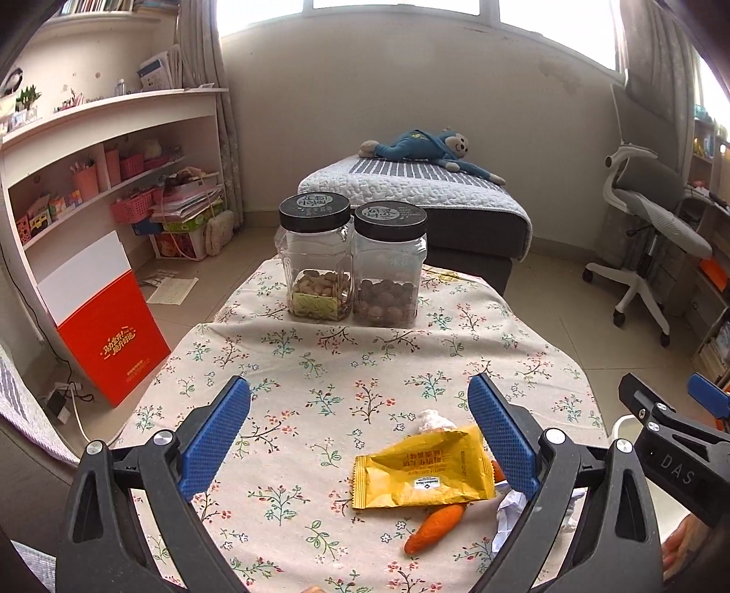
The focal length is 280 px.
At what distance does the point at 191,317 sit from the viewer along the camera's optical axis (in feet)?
2.647

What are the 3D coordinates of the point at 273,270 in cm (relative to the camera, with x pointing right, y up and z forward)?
(-16.1, 5.9, 51.2)

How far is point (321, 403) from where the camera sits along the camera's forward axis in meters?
0.300

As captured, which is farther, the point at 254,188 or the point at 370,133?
the point at 254,188

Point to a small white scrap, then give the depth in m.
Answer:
(431, 419), 0.262 m

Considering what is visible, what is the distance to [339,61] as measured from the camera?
84.3cm

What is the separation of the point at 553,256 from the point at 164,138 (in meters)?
1.990

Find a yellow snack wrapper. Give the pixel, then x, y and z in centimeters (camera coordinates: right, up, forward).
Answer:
(422, 474), at (5.8, -15.9, 22.0)

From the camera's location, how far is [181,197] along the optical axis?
900 millimetres

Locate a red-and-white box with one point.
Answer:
[100,319]

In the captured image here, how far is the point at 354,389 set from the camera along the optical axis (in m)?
0.317

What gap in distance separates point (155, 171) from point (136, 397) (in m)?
0.990

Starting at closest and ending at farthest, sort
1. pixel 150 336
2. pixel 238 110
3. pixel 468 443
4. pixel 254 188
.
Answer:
pixel 468 443 < pixel 150 336 < pixel 238 110 < pixel 254 188

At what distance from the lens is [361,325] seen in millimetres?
402

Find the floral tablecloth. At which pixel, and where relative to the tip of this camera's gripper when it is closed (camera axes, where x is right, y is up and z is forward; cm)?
(328, 360), offset (-3.9, -3.9, 22.1)

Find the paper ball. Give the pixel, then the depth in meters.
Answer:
[511, 515], 0.166 meters

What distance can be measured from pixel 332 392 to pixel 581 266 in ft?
4.802

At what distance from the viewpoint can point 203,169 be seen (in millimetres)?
1075

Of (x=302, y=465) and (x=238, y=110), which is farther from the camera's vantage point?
(x=238, y=110)

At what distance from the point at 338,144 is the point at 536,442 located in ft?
4.106

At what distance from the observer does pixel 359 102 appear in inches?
37.43

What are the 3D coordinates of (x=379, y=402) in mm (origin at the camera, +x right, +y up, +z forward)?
(23, -113, 303)
